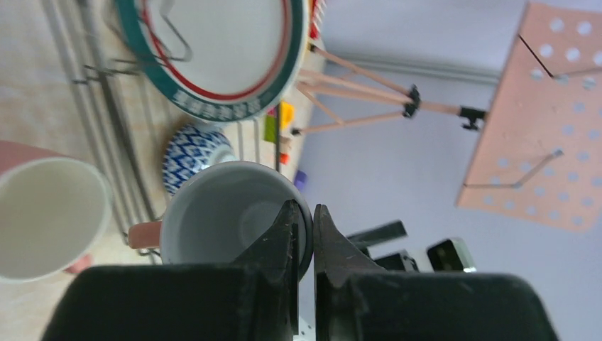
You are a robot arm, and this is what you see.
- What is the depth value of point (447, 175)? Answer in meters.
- Roughly 0.896 meters.
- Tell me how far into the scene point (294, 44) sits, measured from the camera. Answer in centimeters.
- Roughly 26.2 centimeters.
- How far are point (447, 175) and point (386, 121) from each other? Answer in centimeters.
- Roughly 24.5 centimeters.
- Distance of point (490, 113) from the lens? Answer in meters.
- Roughly 0.576 meters.
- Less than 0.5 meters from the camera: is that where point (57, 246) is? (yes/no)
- Yes.
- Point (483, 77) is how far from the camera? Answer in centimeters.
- Roughly 92.4 centimeters.
